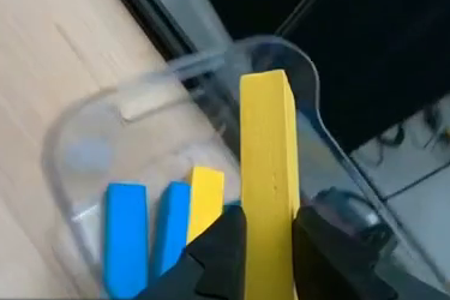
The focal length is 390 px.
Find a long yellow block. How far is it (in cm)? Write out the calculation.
Position in the image: (269, 193)
Edge pixels: (242, 201), (299, 200)
Size in pixels = √((299 − 242)² + (201 − 200)²) = 57 px
Real size ≈ 1.8 cm
Depth = focal length × real size / size in pixels = 390 × 1.8 / 57 = 12.3 cm
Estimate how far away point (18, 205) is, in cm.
22.6
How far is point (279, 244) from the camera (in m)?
0.105
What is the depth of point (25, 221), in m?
0.224
